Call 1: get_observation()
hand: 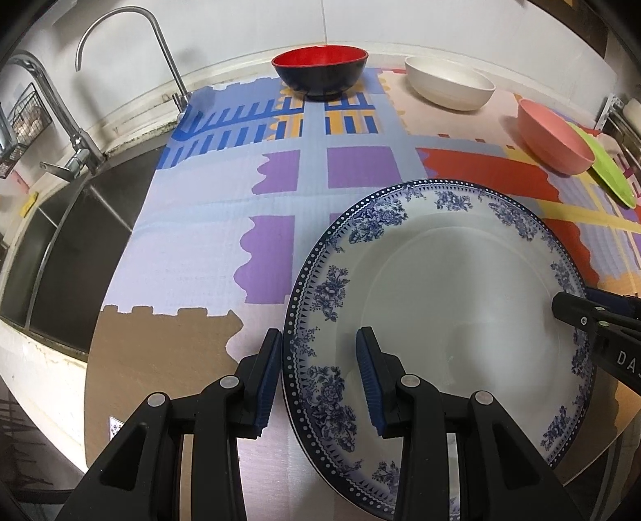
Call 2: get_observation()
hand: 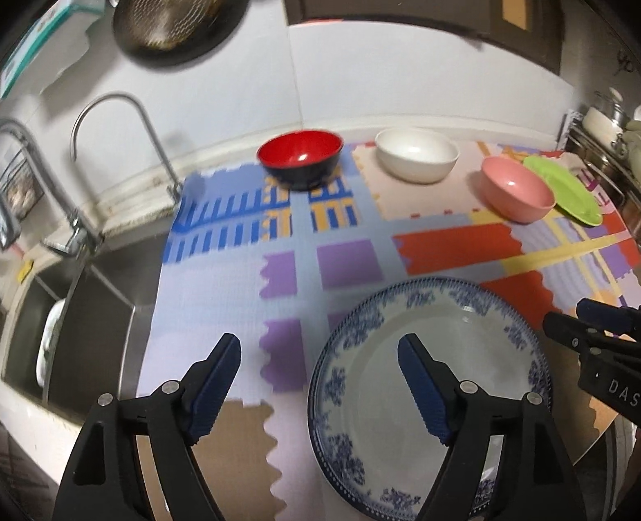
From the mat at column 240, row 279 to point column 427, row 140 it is 14 inches.
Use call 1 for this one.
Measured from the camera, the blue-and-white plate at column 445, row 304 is 5 inches away.
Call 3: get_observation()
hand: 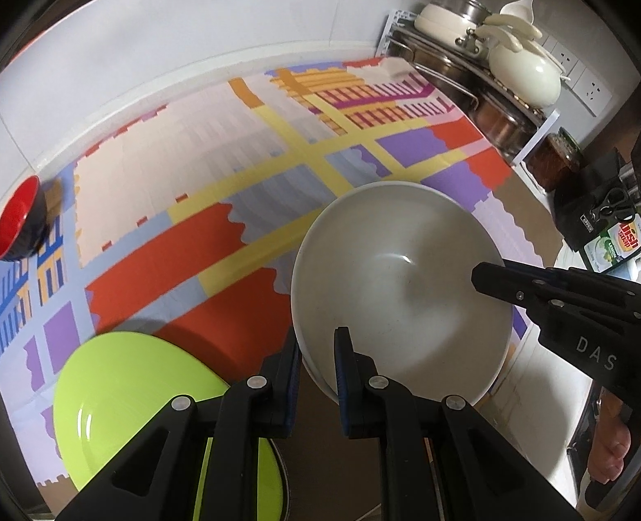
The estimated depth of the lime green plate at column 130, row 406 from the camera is 5 inches.
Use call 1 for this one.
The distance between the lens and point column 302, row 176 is 8 inches.
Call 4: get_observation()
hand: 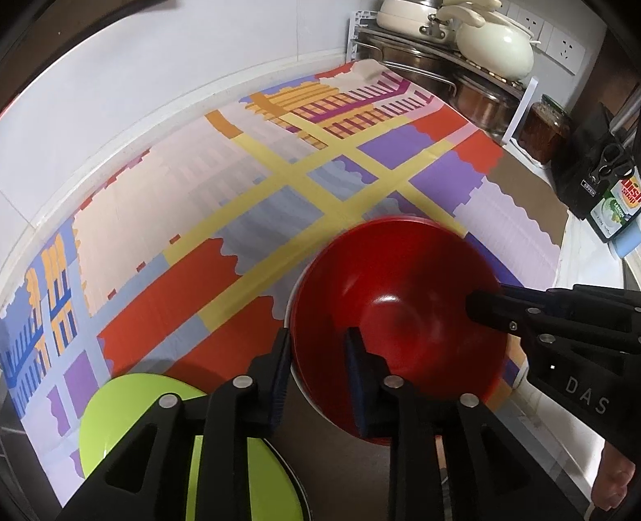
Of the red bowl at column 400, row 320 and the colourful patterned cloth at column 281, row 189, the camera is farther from the colourful patterned cloth.
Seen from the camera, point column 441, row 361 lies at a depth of 6 inches.
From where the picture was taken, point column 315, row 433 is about 6 inches away.
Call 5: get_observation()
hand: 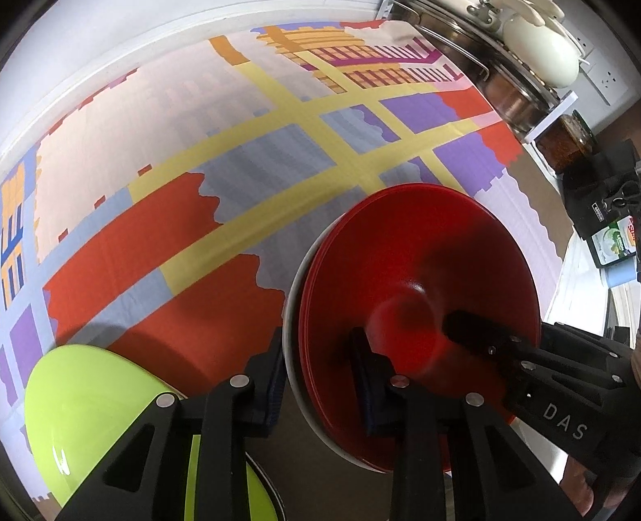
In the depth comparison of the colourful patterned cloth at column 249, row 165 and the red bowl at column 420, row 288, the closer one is the red bowl.
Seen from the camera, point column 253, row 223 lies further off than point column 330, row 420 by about 3 inches.
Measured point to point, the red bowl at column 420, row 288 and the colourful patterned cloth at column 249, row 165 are 6 inches apart.
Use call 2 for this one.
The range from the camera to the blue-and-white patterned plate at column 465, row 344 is 7 inches.
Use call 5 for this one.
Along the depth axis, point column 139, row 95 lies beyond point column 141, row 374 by 3 inches.
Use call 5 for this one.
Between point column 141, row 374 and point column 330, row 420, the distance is 4 inches.
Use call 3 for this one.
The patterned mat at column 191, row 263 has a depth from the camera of 8 inches.
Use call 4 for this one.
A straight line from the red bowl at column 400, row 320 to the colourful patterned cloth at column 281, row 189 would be 7 inches long.
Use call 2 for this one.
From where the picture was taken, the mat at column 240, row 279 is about 10 inches away.
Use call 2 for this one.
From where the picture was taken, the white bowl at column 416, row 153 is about 14 inches away.
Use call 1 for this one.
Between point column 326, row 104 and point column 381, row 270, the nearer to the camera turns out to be point column 381, row 270.
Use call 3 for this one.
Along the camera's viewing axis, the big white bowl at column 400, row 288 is 6 inches out.
